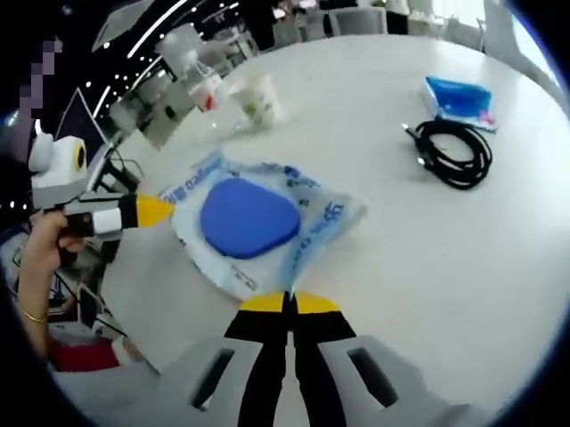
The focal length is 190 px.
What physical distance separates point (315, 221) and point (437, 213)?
0.114 metres

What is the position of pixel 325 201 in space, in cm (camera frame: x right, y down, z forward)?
(3.0, -0.7, 15.0)

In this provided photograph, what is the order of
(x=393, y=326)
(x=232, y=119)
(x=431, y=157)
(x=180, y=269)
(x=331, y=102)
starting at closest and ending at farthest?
(x=393, y=326), (x=431, y=157), (x=180, y=269), (x=331, y=102), (x=232, y=119)

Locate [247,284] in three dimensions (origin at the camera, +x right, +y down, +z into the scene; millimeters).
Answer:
(-32, 58, 137)

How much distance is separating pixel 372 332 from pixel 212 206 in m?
0.188

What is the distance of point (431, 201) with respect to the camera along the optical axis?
138 millimetres

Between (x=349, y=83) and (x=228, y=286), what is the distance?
371 millimetres

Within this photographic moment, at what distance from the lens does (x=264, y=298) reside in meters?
0.094

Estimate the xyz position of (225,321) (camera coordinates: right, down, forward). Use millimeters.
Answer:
(-58, 104, 147)

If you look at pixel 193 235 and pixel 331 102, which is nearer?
pixel 193 235

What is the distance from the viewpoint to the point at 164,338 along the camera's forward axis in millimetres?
152

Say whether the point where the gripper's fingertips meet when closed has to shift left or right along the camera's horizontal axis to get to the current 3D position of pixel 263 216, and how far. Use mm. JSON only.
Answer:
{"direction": "left", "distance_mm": 33}

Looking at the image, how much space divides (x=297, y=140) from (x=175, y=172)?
0.254 metres

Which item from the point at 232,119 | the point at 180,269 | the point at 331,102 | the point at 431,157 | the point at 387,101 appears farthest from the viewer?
the point at 232,119

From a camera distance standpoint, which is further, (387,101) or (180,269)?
(387,101)

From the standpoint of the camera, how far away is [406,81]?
0.242 meters

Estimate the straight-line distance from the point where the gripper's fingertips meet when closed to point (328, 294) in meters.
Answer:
0.023

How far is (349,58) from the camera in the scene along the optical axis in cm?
36.6

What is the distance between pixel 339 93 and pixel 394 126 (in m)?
0.128

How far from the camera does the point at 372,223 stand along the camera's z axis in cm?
15.0

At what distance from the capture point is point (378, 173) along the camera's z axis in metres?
0.171

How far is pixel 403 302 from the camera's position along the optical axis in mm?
110

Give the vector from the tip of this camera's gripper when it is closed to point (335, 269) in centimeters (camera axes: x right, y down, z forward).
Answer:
(2.6, -0.8, 1.5)

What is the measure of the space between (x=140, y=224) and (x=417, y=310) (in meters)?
0.254

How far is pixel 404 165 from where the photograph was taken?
0.165 metres

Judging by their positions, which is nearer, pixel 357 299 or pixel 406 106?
pixel 357 299

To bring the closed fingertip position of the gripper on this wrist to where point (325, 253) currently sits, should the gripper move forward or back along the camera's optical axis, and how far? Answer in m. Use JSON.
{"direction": "forward", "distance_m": 0.024}
